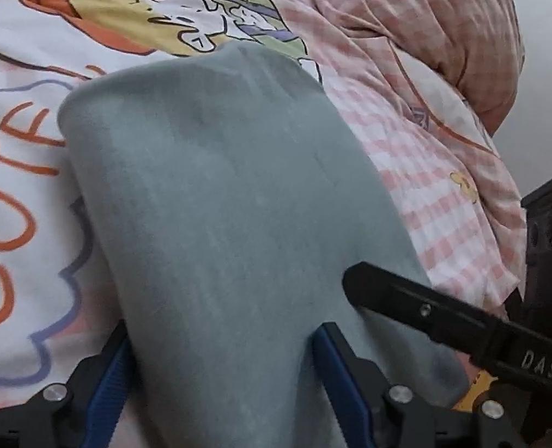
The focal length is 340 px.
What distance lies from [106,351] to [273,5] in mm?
380

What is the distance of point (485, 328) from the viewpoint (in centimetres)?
10.4

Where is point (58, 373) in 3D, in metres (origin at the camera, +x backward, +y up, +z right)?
(-0.079, -0.046, -0.065)

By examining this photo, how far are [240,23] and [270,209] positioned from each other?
238 millimetres

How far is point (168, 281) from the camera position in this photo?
0.089 m

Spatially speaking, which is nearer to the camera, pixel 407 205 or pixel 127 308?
pixel 127 308

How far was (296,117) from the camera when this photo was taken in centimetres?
15.7

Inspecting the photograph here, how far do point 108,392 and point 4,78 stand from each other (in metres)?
0.153

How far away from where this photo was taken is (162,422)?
3.31 inches

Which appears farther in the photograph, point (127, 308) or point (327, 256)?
point (327, 256)

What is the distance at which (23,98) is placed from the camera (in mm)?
113

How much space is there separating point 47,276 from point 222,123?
86 millimetres

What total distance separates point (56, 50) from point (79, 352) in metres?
0.159

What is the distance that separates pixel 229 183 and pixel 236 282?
0.118 ft

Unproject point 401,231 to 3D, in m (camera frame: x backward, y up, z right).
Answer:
(-0.175, -0.004, 0.070)

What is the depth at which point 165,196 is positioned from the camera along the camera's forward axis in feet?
0.321

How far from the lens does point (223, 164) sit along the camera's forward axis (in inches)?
4.67

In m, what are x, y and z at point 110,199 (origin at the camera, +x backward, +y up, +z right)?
(-0.091, 0.008, -0.049)

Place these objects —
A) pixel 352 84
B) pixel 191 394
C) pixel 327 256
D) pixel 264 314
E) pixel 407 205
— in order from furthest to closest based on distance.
pixel 352 84 > pixel 407 205 > pixel 327 256 > pixel 264 314 > pixel 191 394

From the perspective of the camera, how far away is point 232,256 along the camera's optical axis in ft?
0.346

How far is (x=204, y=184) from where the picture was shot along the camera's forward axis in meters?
0.109

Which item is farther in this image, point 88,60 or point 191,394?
point 88,60

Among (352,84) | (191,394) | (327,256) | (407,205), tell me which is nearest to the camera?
(191,394)
